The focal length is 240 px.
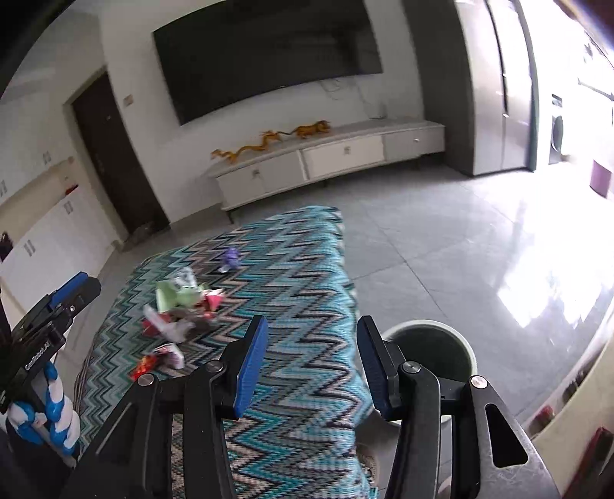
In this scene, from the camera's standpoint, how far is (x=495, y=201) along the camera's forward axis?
1.174 meters

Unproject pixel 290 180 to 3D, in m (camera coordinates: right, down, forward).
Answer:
(-0.148, -0.546, 1.540)

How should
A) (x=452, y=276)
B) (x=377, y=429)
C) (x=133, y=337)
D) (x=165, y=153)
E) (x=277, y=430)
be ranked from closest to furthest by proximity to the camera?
(x=277, y=430) < (x=133, y=337) < (x=377, y=429) < (x=452, y=276) < (x=165, y=153)

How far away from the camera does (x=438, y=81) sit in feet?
4.041

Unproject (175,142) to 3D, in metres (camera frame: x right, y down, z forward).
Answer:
(-1.022, -0.890, 1.393)

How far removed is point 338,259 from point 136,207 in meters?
2.724

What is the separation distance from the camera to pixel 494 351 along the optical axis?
581 millimetres

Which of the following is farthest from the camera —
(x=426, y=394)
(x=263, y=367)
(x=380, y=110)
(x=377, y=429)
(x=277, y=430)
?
(x=380, y=110)

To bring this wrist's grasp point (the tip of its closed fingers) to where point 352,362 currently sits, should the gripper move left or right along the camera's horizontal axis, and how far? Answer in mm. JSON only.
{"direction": "right", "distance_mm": 48}

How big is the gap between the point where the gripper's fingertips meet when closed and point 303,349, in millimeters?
173

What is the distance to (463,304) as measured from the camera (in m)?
0.754

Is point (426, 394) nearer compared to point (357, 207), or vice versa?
point (426, 394)

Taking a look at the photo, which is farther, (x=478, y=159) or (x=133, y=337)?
(x=478, y=159)

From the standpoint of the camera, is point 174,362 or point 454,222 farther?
point 454,222

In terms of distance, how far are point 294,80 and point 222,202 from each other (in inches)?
40.13

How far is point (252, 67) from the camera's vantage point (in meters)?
1.167

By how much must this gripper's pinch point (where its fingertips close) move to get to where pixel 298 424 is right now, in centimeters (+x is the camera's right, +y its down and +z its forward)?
(-1.6, 13.9, 8.1)

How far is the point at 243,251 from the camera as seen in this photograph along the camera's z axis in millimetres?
478

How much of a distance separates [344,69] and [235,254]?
166.7 cm

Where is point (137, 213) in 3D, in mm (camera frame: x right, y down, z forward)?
(-2017, -550, 2153)

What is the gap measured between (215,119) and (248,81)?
1.194ft

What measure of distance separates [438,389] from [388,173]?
73.15 inches

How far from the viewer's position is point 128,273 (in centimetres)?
157.1

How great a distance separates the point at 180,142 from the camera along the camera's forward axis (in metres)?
1.409

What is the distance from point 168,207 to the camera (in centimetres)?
172.0

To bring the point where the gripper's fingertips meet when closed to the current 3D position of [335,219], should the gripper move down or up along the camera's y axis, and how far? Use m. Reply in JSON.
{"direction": "up", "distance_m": 0.126}

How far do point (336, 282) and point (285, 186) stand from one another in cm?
133.3
